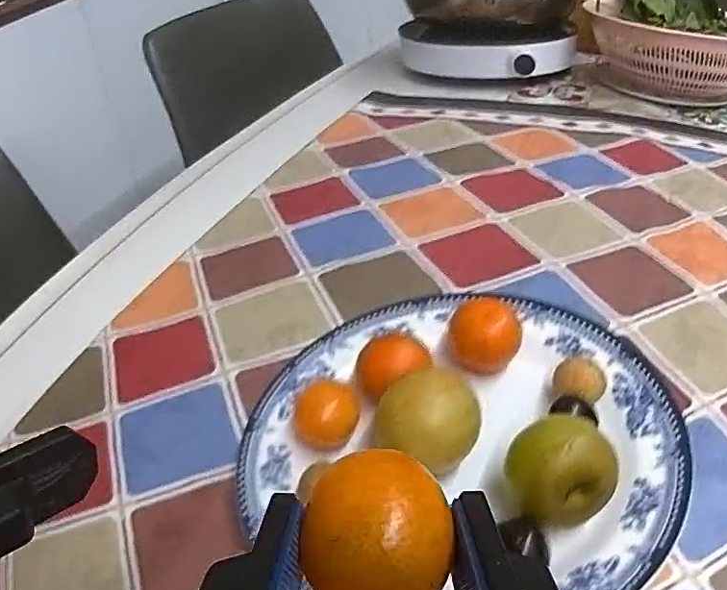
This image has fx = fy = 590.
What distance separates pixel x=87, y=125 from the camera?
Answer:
100.8cm
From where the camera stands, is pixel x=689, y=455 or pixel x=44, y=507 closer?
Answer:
pixel x=44, y=507
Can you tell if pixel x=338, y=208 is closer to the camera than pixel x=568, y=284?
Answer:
nope
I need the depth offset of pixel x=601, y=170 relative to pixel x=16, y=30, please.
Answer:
-32.7cm
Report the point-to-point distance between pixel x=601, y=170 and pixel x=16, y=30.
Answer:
94.2cm
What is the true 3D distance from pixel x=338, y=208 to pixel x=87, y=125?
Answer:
76.2cm
